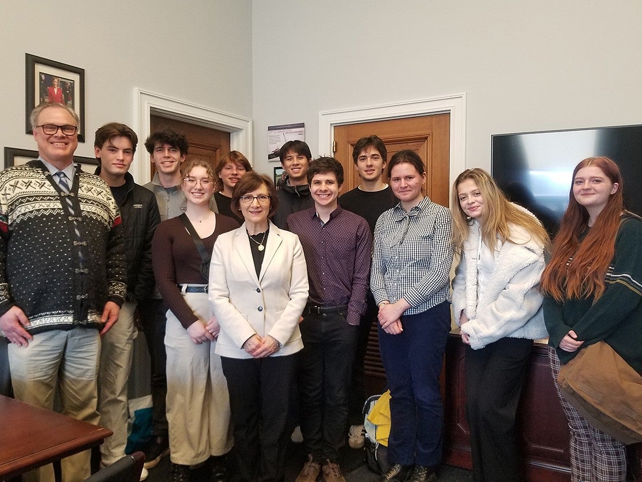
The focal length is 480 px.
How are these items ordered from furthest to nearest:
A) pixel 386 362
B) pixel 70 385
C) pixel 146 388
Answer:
1. pixel 146 388
2. pixel 386 362
3. pixel 70 385

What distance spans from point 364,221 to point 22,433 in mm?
1545

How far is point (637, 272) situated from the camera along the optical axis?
1675mm

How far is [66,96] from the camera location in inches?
104

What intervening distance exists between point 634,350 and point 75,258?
205cm

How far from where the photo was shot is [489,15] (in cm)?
317

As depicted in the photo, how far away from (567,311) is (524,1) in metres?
2.18

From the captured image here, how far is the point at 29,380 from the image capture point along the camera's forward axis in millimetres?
1781

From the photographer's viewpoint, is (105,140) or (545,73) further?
(545,73)

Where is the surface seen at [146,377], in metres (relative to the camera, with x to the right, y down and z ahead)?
(-0.96, 0.75, 2.66)

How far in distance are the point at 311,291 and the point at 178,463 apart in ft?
3.13

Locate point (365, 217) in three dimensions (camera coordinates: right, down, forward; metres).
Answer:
(0.24, -0.13, 2.63)

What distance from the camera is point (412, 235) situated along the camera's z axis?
2145 millimetres

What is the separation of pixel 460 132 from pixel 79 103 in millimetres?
2367

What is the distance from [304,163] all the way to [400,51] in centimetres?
138

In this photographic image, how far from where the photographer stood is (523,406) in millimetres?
2266

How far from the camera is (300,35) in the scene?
3.88 meters

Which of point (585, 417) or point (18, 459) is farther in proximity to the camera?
point (585, 417)

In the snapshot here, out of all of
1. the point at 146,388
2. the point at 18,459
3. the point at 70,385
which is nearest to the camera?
the point at 18,459

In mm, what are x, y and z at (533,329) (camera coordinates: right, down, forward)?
(865, 361, 1978)

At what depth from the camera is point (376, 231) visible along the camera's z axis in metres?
2.30

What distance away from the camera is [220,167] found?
2814 millimetres

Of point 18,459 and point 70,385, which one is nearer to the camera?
point 18,459
